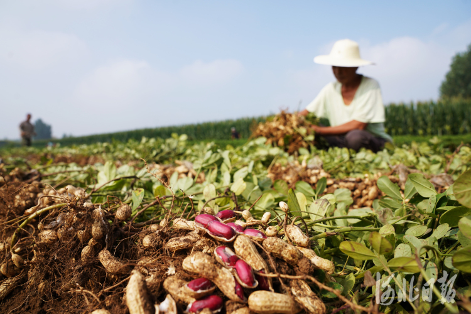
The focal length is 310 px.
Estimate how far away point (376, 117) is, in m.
2.11
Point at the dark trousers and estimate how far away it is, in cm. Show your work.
Location: (357, 140)
Endpoints: (322, 135), (385, 142)
Span in pixels = √((385 - 322)² + (142 - 135)²) = 63 px
Actual span ≈ 40.0 cm
Distance = focal length · actual span / span in pixels = 310 · 40.0 / 63 = 196.8 cm
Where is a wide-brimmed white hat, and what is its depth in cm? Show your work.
Location: (343, 55)
Endpoints: (314, 58), (372, 62)
Span in pixels = √((372 - 314)² + (62 - 58)²) = 58 px
Actual span ≈ 39.4 cm
Distance = focal length · actual span / span in pixels = 310 · 39.4 / 58 = 210.6 cm
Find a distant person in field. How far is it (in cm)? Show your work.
Location: (350, 102)
Endpoints: (337, 42), (358, 149)
Span in pixels = √((358 - 337)² + (149 - 42)²) = 109 px
Actual span ≈ 73.6 cm
Distance = focal length · actual span / span in pixels = 310 · 73.6 / 109 = 209.3 cm
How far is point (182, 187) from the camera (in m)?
1.02
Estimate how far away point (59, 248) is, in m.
0.78
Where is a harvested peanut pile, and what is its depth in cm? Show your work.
Location: (287, 131)
Endpoints: (254, 131), (313, 131)
Span in pixels = 313 - 254 = 59 px
Actual span ≈ 38.3 cm
Distance = focal length · actual span / span in pixels = 310 · 38.3 / 59 = 201.2 cm
